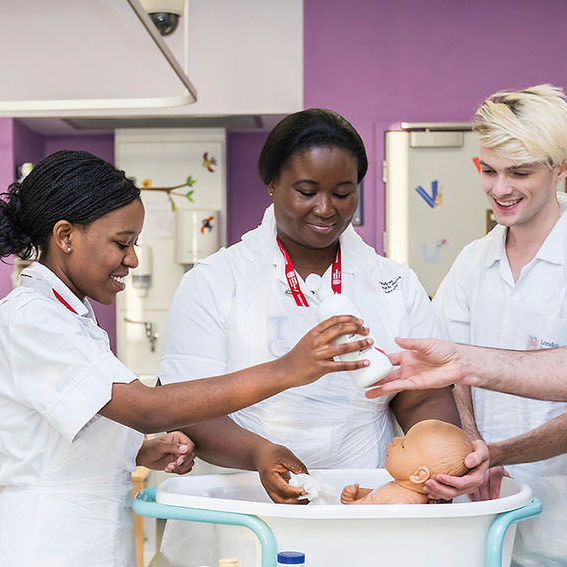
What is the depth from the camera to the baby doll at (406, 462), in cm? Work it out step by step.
Opposite edges: (360, 504), (445, 421)
True size across the view ≈ 19.0 cm
Size in pixels = √((445 − 360)² + (504 − 421)²) = 119 px
Focal length ≈ 970 px
Distance from the camera = focal length × true size / size in pixels = 970 × 19.0 / 119 = 154.9 cm
